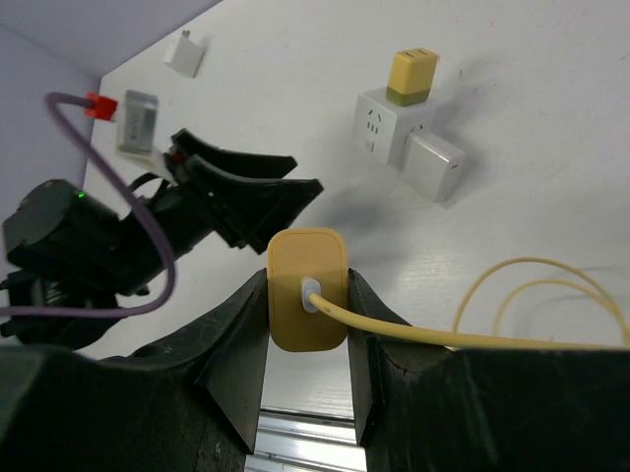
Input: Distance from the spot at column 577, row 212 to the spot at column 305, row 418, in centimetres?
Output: 35.4 centimetres.
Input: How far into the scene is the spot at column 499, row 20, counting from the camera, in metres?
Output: 0.419 metres.
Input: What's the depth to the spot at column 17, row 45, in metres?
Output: 0.822 metres.
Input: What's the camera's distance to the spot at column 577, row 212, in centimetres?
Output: 34.3 centimetres.
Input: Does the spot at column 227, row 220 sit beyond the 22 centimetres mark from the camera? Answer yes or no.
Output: Yes.
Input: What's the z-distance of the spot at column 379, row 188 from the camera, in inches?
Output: 17.9 inches.
